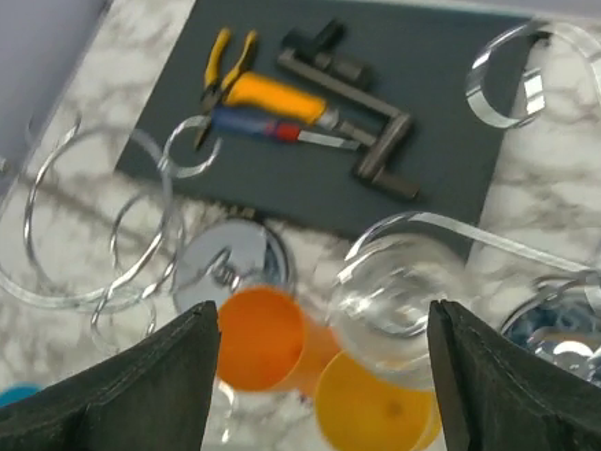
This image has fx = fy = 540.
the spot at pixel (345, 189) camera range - 0.573 metres
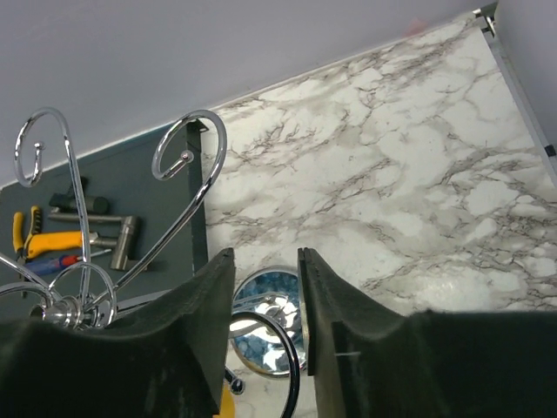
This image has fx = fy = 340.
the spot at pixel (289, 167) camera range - 0.527 metres
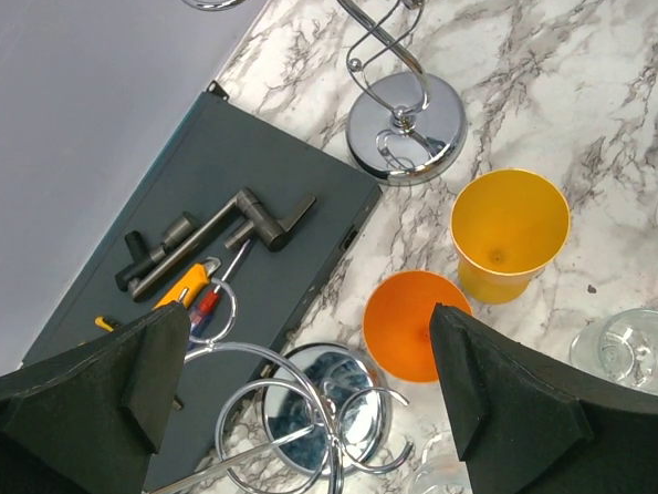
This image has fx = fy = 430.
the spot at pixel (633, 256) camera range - 0.439 metres
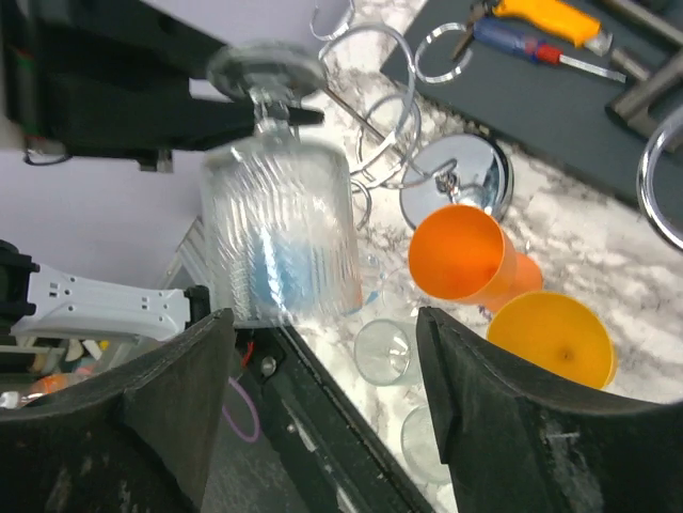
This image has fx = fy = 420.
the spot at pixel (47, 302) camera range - 0.442 metres
